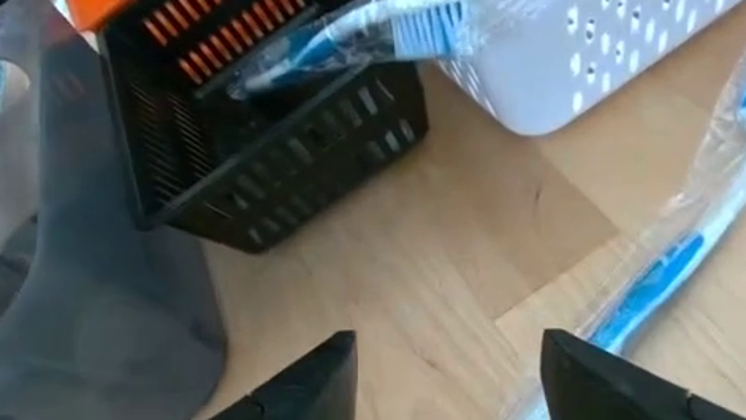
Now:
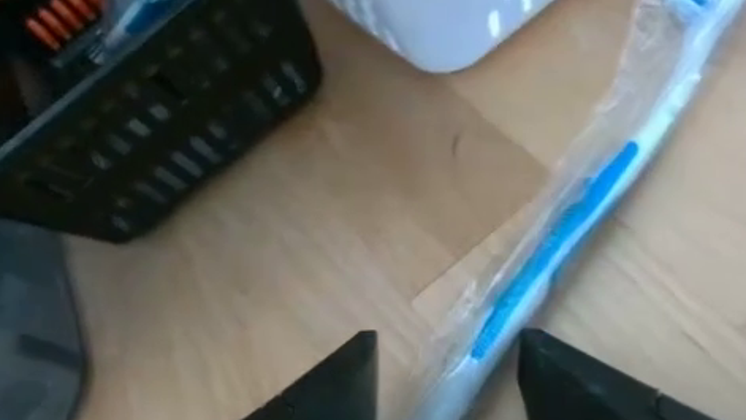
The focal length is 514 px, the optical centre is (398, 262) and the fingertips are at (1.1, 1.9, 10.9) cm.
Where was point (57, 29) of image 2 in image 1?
[201, 66]
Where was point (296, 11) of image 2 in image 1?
[417, 82]
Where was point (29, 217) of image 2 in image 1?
[202, 232]
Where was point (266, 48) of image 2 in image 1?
[391, 109]
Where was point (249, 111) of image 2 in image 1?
[369, 156]
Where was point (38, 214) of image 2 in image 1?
[209, 230]
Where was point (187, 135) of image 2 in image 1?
[322, 173]
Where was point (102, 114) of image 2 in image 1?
[269, 158]
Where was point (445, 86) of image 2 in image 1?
[532, 145]
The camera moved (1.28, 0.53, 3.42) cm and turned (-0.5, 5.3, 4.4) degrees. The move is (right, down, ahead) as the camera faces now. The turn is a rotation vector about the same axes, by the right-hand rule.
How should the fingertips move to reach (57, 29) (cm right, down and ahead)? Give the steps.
In image 1: (201, 66)
Lens distortion: small
With the camera's turn undone = (201, 66) rotated by (0.5, -5.3, -4.4) degrees = (128, 71)
Parallax in x = 128 − 57 = 71 px
Pixels from centre = 128 − 398 = -270 px
Depth = (focal length × move right − pixels from centre × move ahead) ÷ parallax = (514 × 1.28 − (-270) × 3.42) ÷ 71 = (657.92 − (-923.4)) ÷ 71 = 1581.32 ÷ 71 = 22.3 cm
Right of the camera ≈ -15.0 cm
Down from the camera ≈ -10.3 cm
From the fingertips = (right, down, depth) − fingertips = (-15.0, -10.3, 22.3) − (1.1, 1.9, 10.9) = (-16.1, -12.2, 11.4) cm
Would closing now pinch that exact spot? no
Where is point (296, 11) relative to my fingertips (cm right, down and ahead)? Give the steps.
In image 1: (417, 82)
Lens distortion: small
With the camera's turn undone = (417, 82) rotated by (0.5, -5.3, -4.4) degrees = (355, 77)
Parallax in y = 77 − 11 = 66 px
Pixels from centre = 77 − 262 = -185 px
Depth = (focal length × move down − pixels from centre × move ahead) ÷ parallax = (514 × 0.53 − (-185) × 3.42) ÷ 66 = (272.42 − (-632.7)) ÷ 66 = 905.12 ÷ 66 = 13.7 cm
Right of the camera = (x − centre x) × depth ÷ focal length = (296 − 398) × 13.7 ÷ 514 = -2.7 cm
Down from the camera = (y − centre y) × depth ÷ focal length = (11 − 262) × 13.7 ÷ 514 = -6.7 cm
From the fingertips = (right, down, depth) − fingertips = (-2.7, -6.7, 13.7) − (1.1, 1.9, 10.9) = (-3.8, -8.6, 2.8) cm
Would closing now pinch that exact spot? no
